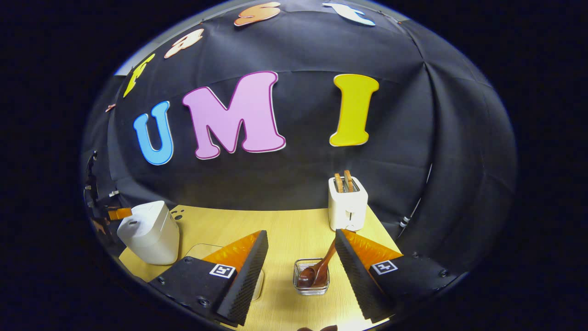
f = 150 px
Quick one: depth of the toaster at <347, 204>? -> 42.3 centimetres
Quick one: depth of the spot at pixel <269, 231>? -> 51.2 centimetres
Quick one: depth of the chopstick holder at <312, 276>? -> 23.2 centimetres
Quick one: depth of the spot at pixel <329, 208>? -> 54.2 centimetres
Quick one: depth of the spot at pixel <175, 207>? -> 69.0 centimetres
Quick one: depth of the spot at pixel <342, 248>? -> 11.0 centimetres
